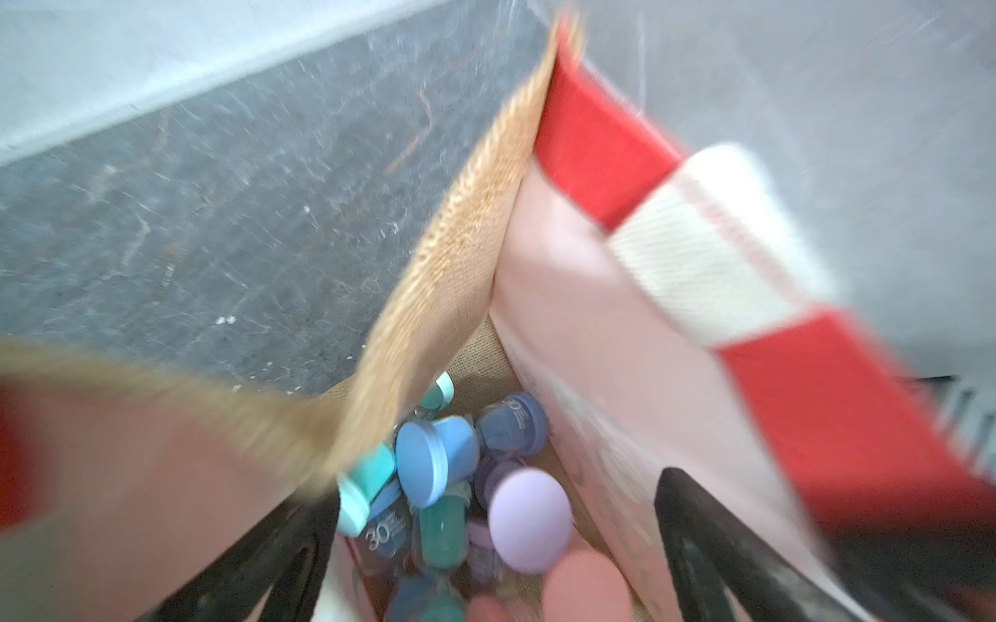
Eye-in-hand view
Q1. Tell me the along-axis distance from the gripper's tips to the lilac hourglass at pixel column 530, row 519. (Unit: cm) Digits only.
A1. 4.8

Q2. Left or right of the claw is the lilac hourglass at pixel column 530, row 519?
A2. right

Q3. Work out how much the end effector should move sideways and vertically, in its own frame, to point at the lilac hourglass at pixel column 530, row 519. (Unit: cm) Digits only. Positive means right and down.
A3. [1.7, 8.6]

